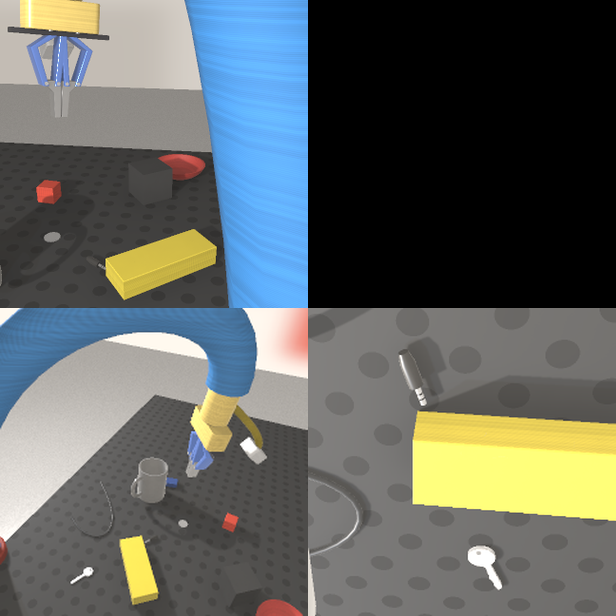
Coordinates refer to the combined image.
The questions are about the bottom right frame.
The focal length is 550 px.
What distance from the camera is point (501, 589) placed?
43.8cm

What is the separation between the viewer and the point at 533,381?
304mm

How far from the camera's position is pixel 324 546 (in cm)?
41.3

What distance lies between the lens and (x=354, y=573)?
43.4 centimetres

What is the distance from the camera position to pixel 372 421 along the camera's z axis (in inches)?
12.89

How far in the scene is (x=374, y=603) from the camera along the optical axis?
462 mm

